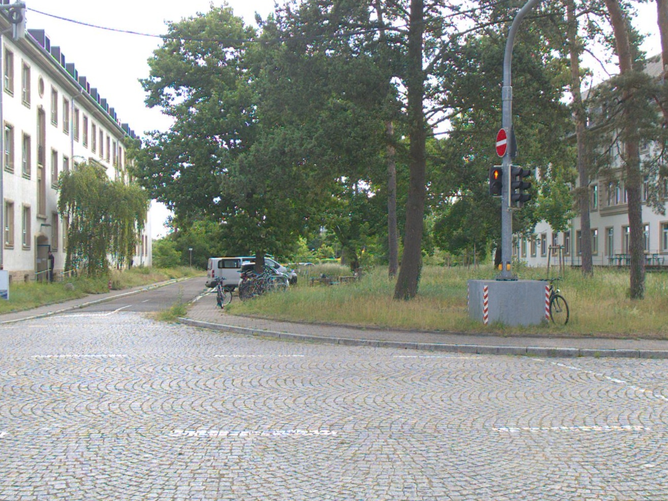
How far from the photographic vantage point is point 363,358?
1308 cm

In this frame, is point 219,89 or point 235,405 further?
point 219,89

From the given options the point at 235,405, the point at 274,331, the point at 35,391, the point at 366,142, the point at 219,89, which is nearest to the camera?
the point at 235,405

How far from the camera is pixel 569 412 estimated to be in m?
8.57

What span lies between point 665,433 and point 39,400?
6.46 meters

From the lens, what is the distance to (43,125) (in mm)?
44976

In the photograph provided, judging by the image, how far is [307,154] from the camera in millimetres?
20457

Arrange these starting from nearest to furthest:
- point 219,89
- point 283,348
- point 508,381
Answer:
point 508,381 < point 283,348 < point 219,89

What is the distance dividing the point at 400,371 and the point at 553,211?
25.9m

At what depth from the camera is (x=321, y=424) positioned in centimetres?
781

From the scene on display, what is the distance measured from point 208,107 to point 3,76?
1053 cm

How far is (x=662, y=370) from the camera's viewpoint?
11.8m

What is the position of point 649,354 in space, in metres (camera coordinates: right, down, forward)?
(5.61, 1.76, 14.60)

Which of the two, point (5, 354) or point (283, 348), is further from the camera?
point (283, 348)

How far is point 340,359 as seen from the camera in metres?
12.8

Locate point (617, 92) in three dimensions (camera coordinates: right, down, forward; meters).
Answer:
(6.86, -3.63, 19.93)

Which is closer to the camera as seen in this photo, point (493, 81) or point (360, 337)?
point (360, 337)

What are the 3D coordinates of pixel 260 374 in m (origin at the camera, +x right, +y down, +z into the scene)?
(-1.00, 1.60, 11.03)

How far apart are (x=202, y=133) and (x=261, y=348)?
20987mm

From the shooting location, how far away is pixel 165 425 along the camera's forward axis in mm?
7637

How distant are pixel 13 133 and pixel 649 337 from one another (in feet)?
106

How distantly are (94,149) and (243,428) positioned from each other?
5535 centimetres

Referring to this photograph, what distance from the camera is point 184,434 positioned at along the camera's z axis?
7.37 metres
